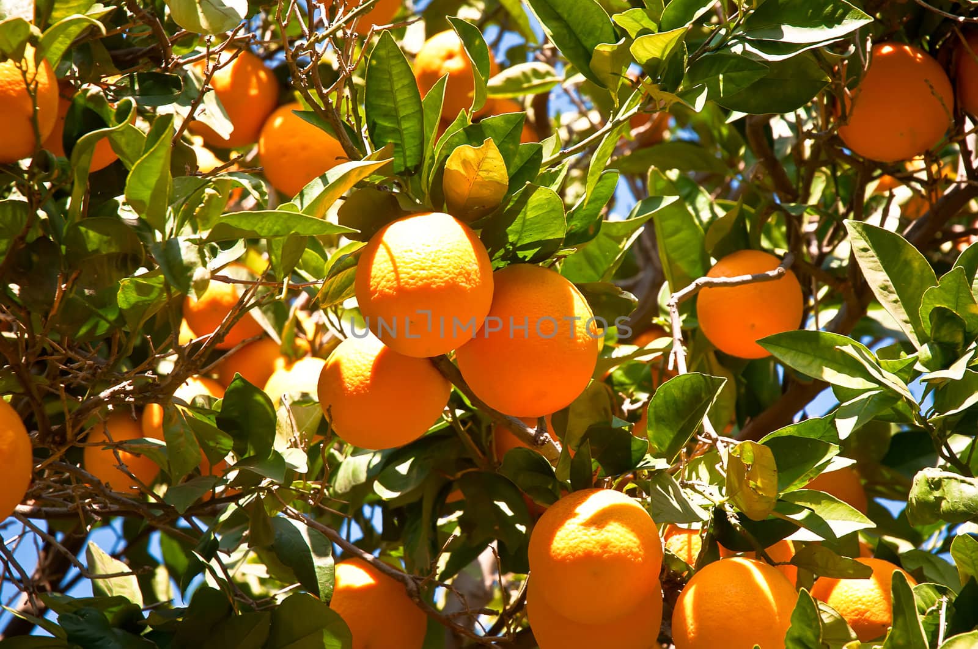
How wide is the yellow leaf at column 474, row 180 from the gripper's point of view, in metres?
0.034 m
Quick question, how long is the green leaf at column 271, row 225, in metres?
0.074 m.
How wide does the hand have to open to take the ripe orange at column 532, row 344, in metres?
Around 0.078 m across.
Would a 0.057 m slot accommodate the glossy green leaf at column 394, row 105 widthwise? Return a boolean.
True
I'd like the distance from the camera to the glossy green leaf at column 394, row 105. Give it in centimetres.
The depth is 78.6 cm.
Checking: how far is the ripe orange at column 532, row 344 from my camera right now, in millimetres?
Close to 755 mm.
